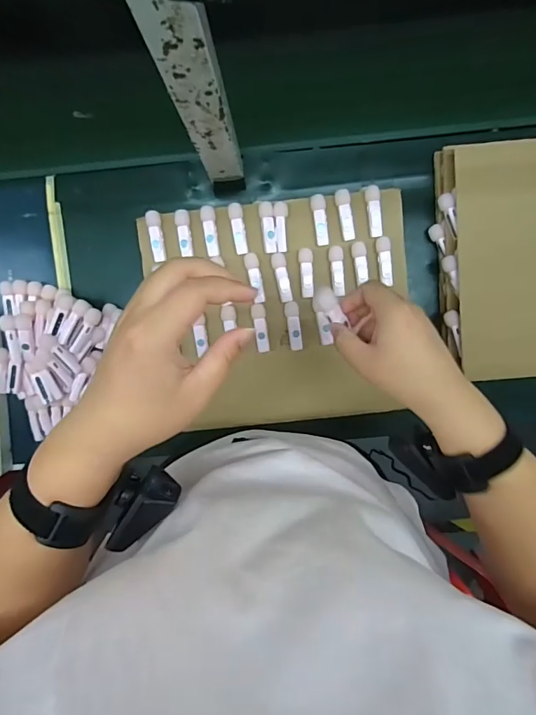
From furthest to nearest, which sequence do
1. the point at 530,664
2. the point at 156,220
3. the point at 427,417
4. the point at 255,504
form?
the point at 156,220 > the point at 427,417 > the point at 255,504 > the point at 530,664

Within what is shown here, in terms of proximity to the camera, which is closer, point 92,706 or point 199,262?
point 92,706

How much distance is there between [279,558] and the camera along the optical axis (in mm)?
241

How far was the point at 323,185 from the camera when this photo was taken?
575 mm

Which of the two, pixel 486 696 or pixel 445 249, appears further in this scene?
pixel 445 249

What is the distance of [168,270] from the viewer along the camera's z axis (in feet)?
0.846

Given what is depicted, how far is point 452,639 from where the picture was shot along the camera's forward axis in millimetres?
204

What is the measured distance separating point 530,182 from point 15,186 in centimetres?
71.4

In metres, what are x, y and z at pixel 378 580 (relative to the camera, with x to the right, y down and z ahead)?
(0.059, 0.118, 0.226)

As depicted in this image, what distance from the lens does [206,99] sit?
361mm

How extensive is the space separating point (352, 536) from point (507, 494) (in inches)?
5.53

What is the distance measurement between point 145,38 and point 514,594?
48.4cm

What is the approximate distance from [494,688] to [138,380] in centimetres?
22.6

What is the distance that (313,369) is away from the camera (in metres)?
0.591

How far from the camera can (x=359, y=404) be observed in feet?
1.923

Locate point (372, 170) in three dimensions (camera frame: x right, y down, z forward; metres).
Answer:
(0.143, -0.257, 0.585)

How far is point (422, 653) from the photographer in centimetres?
19.5

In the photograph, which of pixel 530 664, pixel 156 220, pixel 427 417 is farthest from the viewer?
pixel 156 220

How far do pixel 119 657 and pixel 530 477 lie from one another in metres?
0.294

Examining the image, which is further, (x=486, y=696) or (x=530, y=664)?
(x=530, y=664)

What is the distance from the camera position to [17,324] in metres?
0.564

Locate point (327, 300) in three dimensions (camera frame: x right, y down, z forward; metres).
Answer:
(0.054, -0.051, 0.386)
